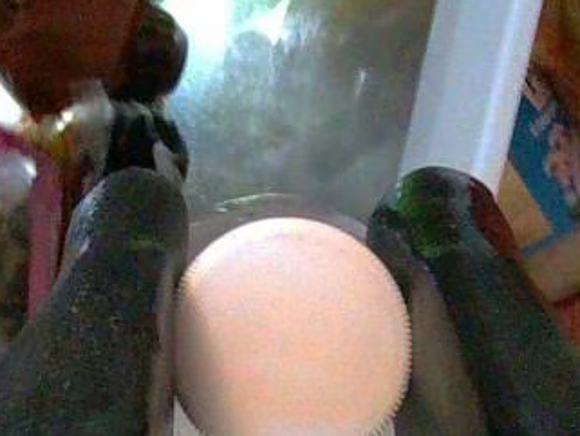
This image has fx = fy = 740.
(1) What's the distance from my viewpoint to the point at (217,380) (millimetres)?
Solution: Looks like 82 mm.
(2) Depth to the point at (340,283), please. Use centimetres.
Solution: About 8.5 cm.
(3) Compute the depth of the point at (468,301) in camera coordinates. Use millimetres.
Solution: I'd say 76 mm.
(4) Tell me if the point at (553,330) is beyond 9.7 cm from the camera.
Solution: no
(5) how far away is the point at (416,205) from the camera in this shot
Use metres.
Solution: 0.093 m, roughly.
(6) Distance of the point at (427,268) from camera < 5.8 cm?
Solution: no
